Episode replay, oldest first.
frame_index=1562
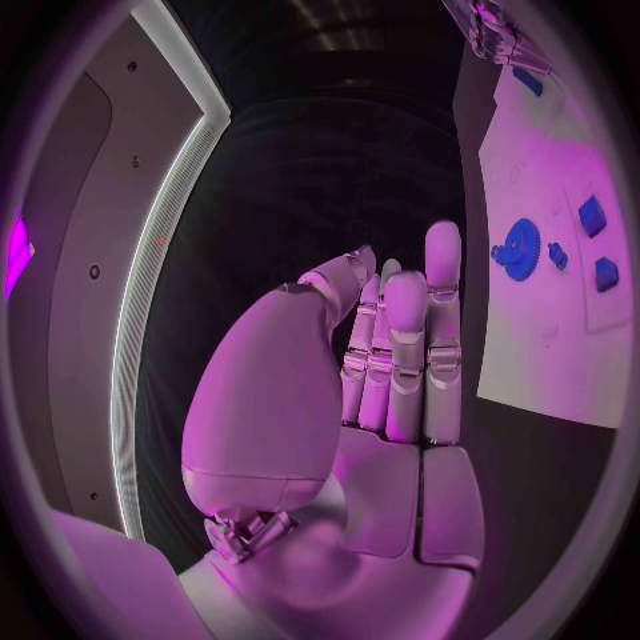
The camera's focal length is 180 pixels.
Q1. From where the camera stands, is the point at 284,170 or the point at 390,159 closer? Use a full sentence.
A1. Between the point at 284,170 and the point at 390,159, the one that comes first in depth is the point at 390,159.

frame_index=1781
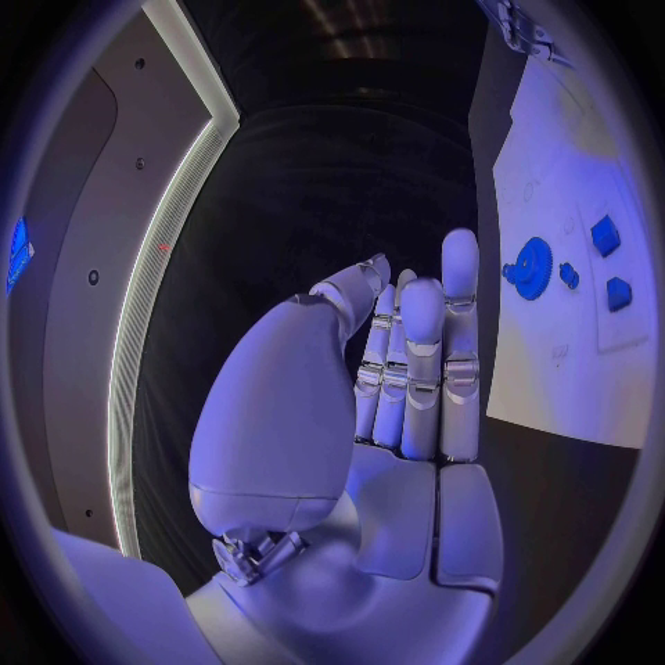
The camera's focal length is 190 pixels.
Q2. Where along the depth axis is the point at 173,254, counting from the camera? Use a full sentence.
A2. The camera sees the point at 173,254 at a depth of 108.2 cm.

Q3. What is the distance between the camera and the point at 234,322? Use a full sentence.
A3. In this image, the depth of the point at 234,322 is roughly 78.7 cm.

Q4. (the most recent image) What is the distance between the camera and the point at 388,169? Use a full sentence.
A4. From where the picture was taken, the point at 388,169 is about 75.9 cm away.

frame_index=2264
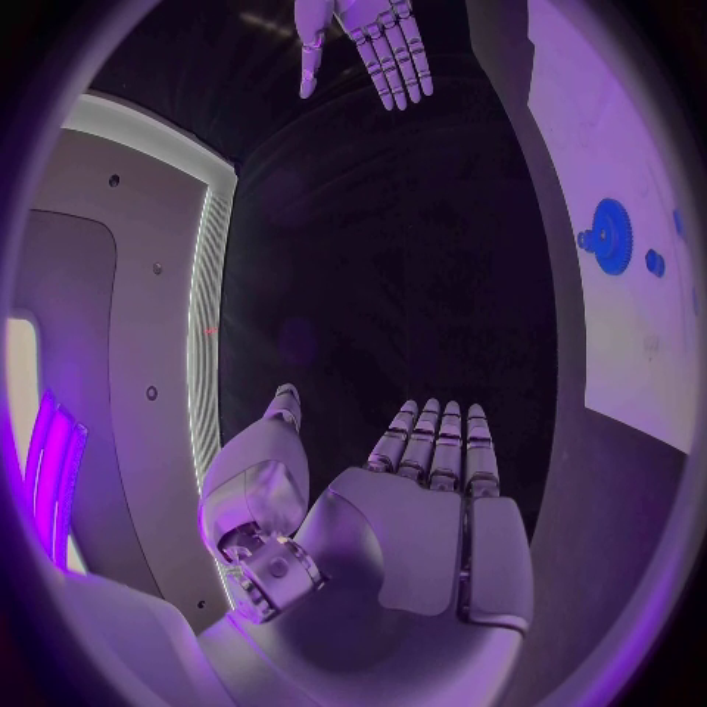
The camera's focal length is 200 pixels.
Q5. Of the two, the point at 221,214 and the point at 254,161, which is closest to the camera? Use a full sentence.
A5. Between the point at 221,214 and the point at 254,161, the one that comes first in depth is the point at 221,214.

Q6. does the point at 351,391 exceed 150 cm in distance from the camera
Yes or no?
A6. no

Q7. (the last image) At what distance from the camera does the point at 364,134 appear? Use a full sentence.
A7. The picture puts the point at 364,134 at a depth of 75.3 cm.

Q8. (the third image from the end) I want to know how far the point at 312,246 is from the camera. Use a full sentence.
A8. The range from the camera to the point at 312,246 is 73.3 cm.

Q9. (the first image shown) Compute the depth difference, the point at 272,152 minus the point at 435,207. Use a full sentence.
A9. The depth of the point at 272,152 exceeds that of the point at 435,207 by 32.1 cm.

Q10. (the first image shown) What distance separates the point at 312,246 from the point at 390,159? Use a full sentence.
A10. The point at 312,246 and the point at 390,159 sit about 53.3 cm from each other.

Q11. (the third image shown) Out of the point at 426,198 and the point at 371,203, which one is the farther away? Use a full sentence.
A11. Between the point at 426,198 and the point at 371,203, the more distant from the lens is the point at 371,203.

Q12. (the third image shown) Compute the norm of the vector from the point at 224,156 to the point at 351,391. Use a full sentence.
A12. The straight-line distance between the point at 224,156 and the point at 351,391 is 207.5 cm.

